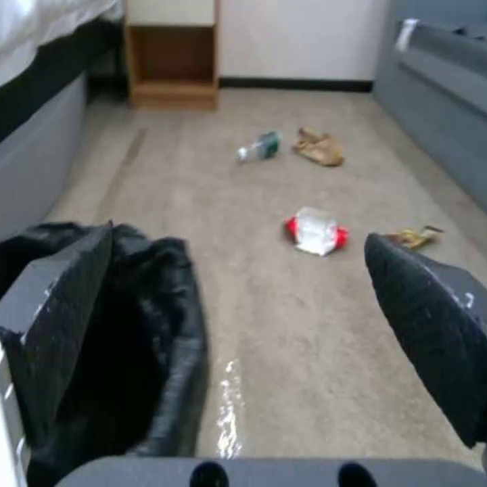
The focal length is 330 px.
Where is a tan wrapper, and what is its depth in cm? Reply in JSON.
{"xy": [318, 147], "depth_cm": 114.9}
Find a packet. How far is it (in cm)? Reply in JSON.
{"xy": [316, 230], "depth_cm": 79.4}
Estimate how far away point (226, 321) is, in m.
0.64
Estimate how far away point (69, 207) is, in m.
0.92
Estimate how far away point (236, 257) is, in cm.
78.2
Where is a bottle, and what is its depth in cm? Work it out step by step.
Position in the image: (260, 147)
Opposite edges: (237, 155), (280, 141)
Size in pixels = sqrt((280 - 237)^2 + (155 - 141)^2) = 45 px
Real size: about 15.6 cm
Depth = focal length * real size / size in pixels = 330 * 15.6 / 45 = 114.4 cm
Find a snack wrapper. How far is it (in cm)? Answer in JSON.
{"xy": [416, 236], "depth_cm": 82.4}
